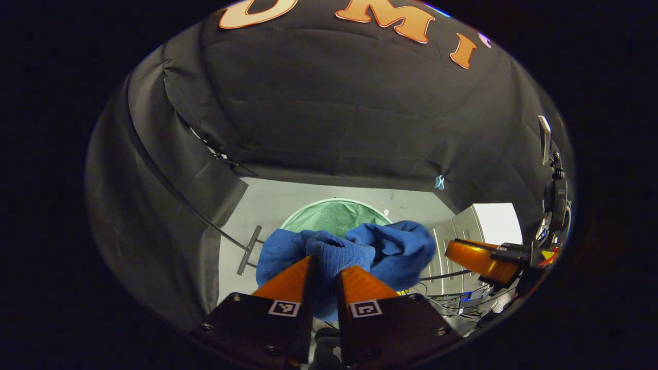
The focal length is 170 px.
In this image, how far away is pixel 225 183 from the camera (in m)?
0.823

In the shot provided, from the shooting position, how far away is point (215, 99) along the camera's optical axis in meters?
0.477

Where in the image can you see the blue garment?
(354, 249)

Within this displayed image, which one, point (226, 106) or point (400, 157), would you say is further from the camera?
point (400, 157)

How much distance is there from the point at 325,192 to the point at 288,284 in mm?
949

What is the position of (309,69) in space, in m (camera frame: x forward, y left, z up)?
(0.430, 0.064, 0.466)

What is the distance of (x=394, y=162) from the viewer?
0.918 m

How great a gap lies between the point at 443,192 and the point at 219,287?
5.668ft

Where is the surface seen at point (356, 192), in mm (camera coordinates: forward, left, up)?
(1075, -189, -44)

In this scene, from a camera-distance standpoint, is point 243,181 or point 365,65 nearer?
point 365,65

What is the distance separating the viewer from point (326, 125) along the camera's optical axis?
2.246 ft

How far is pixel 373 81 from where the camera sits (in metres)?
0.500

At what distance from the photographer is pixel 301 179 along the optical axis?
1.026 meters

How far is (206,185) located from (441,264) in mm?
1186

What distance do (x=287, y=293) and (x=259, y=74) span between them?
670mm

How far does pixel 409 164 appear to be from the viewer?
924mm

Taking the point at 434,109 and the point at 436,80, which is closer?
the point at 436,80

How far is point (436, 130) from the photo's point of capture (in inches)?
26.71
